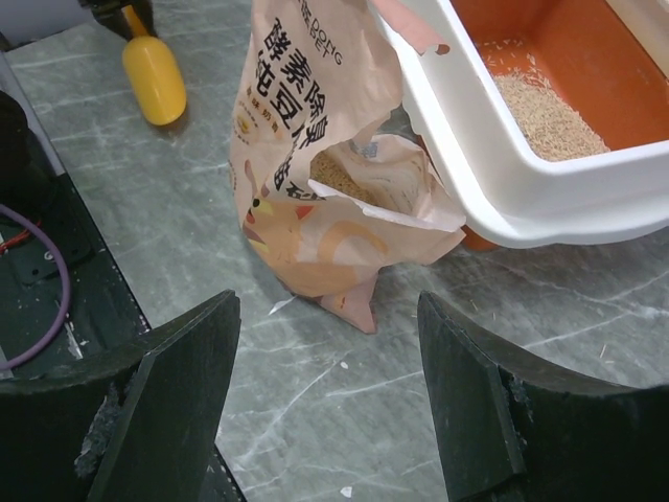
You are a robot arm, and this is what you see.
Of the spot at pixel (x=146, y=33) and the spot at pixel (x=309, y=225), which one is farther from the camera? the spot at pixel (x=146, y=33)
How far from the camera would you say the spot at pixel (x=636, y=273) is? 17.8 in
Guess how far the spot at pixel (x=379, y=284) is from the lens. 17.0 in
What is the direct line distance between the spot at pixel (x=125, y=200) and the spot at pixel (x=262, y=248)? 7.9 in
